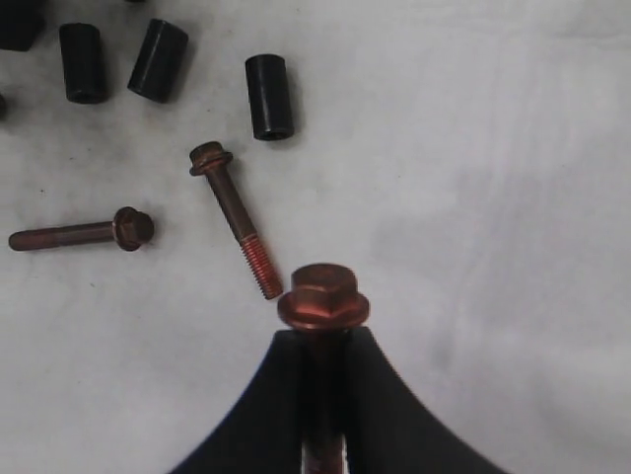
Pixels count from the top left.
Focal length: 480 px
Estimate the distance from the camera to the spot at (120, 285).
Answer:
Approximately 9.2 inches.
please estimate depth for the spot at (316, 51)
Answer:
Approximately 8.5 inches.
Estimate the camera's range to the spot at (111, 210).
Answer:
Approximately 9.3 inches.
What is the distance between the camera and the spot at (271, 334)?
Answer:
Approximately 8.7 inches.
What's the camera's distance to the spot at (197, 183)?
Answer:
Approximately 8.9 inches.
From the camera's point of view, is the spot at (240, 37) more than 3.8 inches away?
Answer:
Yes.
